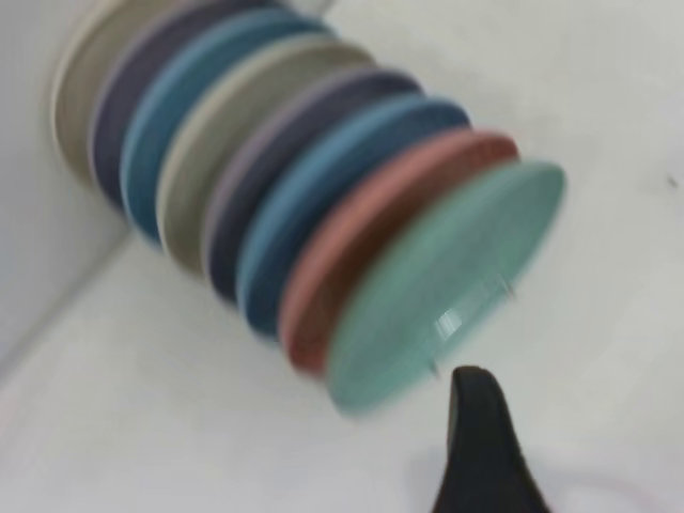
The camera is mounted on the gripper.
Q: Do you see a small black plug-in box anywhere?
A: no
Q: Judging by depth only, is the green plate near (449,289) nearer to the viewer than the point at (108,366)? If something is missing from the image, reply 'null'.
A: yes
